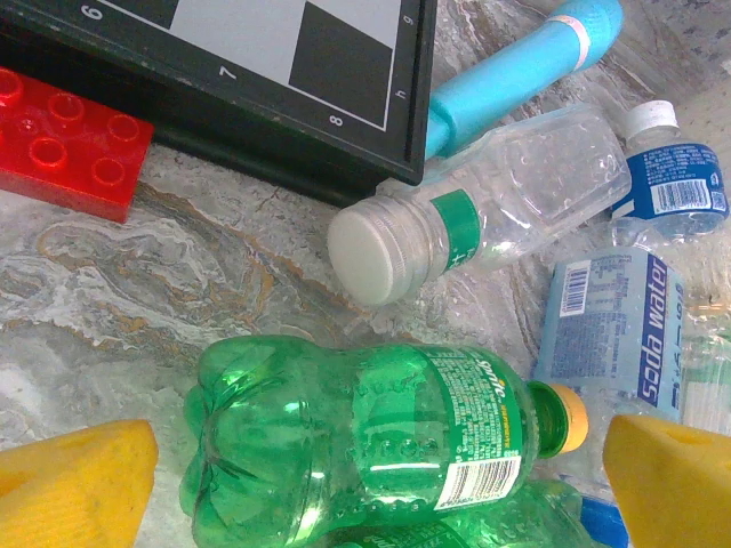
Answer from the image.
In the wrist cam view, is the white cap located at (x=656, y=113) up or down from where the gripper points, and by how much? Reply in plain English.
4.1 cm up relative to the gripper axis.
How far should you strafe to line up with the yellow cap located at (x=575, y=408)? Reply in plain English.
Approximately 8.5 cm right.
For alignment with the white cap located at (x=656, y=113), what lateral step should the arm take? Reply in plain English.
For the white cap located at (x=656, y=113): 18.7 cm right.
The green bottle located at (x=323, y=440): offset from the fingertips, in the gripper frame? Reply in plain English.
In the end effector's own frame, reaching the green bottle located at (x=323, y=440) takes a move of 1.4 cm left, 2.1 cm down and 2.1 cm forward.
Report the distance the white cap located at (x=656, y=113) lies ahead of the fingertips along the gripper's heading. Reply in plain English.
Still 24.9 cm.
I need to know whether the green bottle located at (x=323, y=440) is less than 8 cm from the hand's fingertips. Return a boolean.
true
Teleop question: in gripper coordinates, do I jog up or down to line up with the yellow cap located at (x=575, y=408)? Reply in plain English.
In the gripper's frame, pointing straight at the yellow cap located at (x=575, y=408) requires the gripper to move down.
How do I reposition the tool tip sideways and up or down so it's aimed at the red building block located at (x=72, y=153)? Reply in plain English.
Translate 9.3 cm left and 4.7 cm up.
